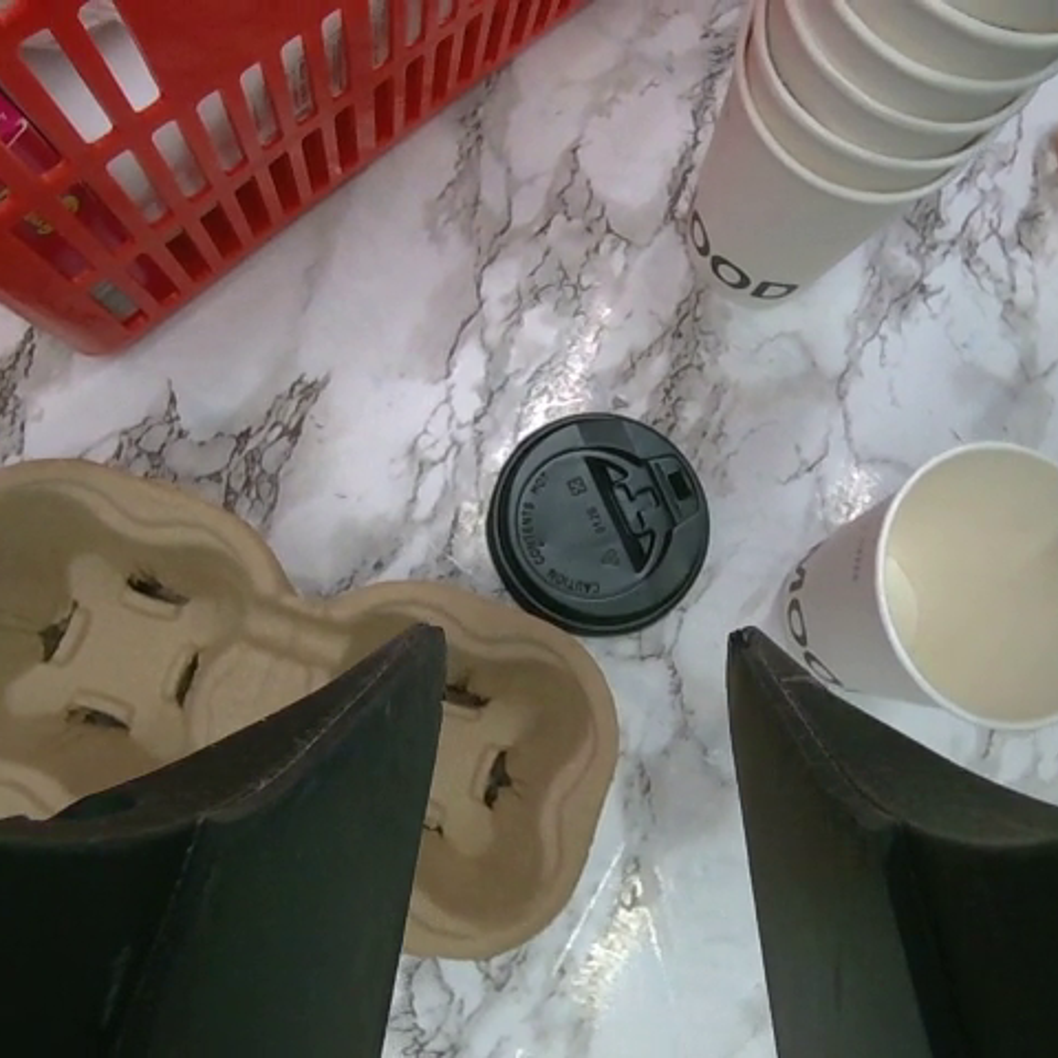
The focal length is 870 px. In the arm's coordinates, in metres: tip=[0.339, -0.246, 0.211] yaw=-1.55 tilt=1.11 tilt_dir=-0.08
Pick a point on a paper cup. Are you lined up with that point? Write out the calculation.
Paper cup: pixel (832, 98)
Going straight down, the gripper lands at: (522, 692)
Error right in the image: about 0.079 m
Error up in the image: about 0.164 m
Image right, in the arm's axes = (cos(yaw), sin(yaw)) = (cos(-1.55), sin(-1.55)) = (0.021, -1.000)
Image up, in the arm's axes = (-sin(yaw), cos(yaw)) = (1.000, 0.021)
Move = error right * image right + error up * image up = 0.079 * (0.021, -1.000) + 0.164 * (1.000, 0.021) = (0.166, -0.076) m
Target = tip + move = (0.339, -0.246) + (0.166, -0.076) = (0.505, -0.322) m
Distance to move = sqrt(0.166^2 + (-0.076)^2) = 0.183 m
Lined up (within 0.02 m)? 0.183 >= 0.02, so no
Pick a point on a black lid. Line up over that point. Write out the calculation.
Black lid: pixel (598, 519)
Going straight down, the gripper lands at: (522, 692)
Error right in the image: about 0.030 m
Error up in the image: about 0.068 m
Image right, in the arm's axes = (cos(yaw), sin(yaw)) = (cos(-1.55), sin(-1.55)) = (0.021, -1.000)
Image up, in the arm's axes = (-sin(yaw), cos(yaw)) = (1.000, 0.021)
Move = error right * image right + error up * image up = 0.030 * (0.021, -1.000) + 0.068 * (1.000, 0.021) = (0.069, -0.029) m
Target = tip + move = (0.339, -0.246) + (0.069, -0.029) = (0.408, -0.275) m
Distance to move = sqrt(0.069^2 + (-0.029)^2) = 0.075 m
Already lined up (within 0.02 m)? 0.075 >= 0.02, so no
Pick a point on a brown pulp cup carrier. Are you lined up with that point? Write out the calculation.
Brown pulp cup carrier: pixel (102, 622)
Going straight down, the gripper lands at: (522, 692)
Error right in the image: about -0.140 m
Error up in the image: about 0.024 m
Image right, in the arm's axes = (cos(yaw), sin(yaw)) = (cos(-1.55), sin(-1.55)) = (0.021, -1.000)
Image up, in the arm's axes = (-sin(yaw), cos(yaw)) = (1.000, 0.021)
Move = error right * image right + error up * image up = -0.140 * (0.021, -1.000) + 0.024 * (1.000, 0.021) = (0.021, 0.141) m
Target = tip + move = (0.339, -0.246) + (0.021, 0.141) = (0.360, -0.105) m
Distance to move = sqrt(0.021^2 + 0.141^2) = 0.143 m
Lined up (within 0.02 m)? 0.143 >= 0.02, so no
